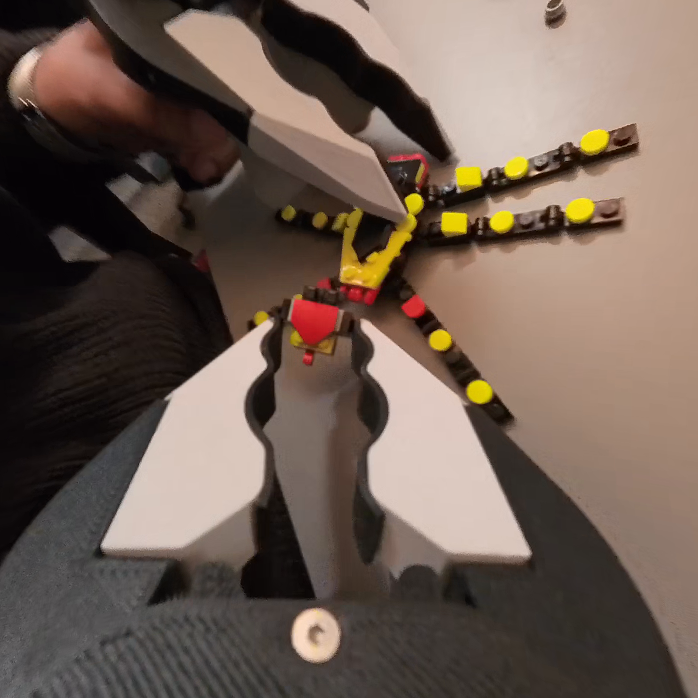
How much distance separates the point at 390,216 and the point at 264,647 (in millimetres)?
144

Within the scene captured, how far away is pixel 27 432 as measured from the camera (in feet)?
0.500

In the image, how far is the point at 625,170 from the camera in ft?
0.477

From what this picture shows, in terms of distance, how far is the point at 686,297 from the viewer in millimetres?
127

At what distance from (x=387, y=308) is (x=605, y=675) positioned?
13.9 cm

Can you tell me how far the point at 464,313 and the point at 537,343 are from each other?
29 mm

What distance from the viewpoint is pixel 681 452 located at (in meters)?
0.118

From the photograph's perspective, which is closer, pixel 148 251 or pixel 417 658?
pixel 417 658

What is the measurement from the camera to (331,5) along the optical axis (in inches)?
6.34

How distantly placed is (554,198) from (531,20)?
88 mm

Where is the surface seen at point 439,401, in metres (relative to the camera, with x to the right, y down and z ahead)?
(0.021, 0.013, 0.095)

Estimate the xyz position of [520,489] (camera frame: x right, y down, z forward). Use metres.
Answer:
(0.031, 0.026, 0.075)

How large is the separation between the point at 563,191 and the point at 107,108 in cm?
19.7

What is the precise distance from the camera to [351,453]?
0.168m

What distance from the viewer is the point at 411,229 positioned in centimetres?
16.2

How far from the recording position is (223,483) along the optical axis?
0.072 m

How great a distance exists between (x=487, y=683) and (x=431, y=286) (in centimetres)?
14.1

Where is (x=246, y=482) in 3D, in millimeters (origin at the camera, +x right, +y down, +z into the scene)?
(-19, 25, 72)

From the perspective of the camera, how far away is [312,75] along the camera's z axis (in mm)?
180
